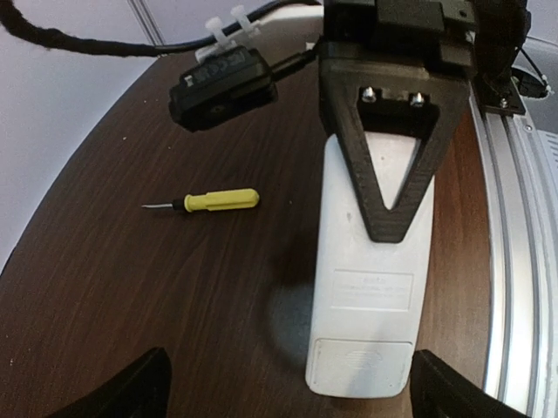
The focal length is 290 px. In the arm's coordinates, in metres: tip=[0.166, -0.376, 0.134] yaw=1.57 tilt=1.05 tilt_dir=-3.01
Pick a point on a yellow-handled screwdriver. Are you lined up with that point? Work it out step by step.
Yellow-handled screwdriver: pixel (242, 198)
Spot straight below the gripper: (310, 377)
Gap right in the image ~ -0.071 m
Gap up in the image ~ 0.173 m
Image right, in the arm's axes = (cos(yaw), sin(yaw)) = (cos(1.57), sin(1.57)) = (0.001, 1.000)
Image up, in the arm's axes = (-sin(yaw), cos(yaw)) = (-1.000, 0.001)
Move = gap right * image right + gap up * image up = -0.071 * (0.001, 1.000) + 0.173 * (-1.000, 0.001) = (-0.173, -0.071) m
New position = tip + move = (0.166, -0.376) + (-0.173, -0.071) = (-0.007, -0.447) m
Length of the move = sqrt((-0.173)**2 + (-0.071)**2) = 0.187 m
Lined up (within 0.02 m)? 0.187 >= 0.02, so no
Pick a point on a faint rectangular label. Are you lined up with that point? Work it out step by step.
Faint rectangular label: pixel (357, 289)
Spot straight below the gripper: (310, 377)
Gap right in the image ~ 0.027 m
Gap up in the image ~ 0.037 m
Image right, in the arm's axes = (cos(yaw), sin(yaw)) = (cos(1.57), sin(1.57)) = (0.001, 1.000)
Image up, in the arm's axes = (-sin(yaw), cos(yaw)) = (-1.000, 0.001)
Move = gap right * image right + gap up * image up = 0.027 * (0.001, 1.000) + 0.037 * (-1.000, 0.001) = (-0.037, 0.027) m
New position = tip + move = (0.166, -0.376) + (-0.037, 0.027) = (0.129, -0.349) m
Length of the move = sqrt((-0.037)**2 + 0.027**2) = 0.046 m
Lined up (within 0.02 m)? 0.046 >= 0.02, so no
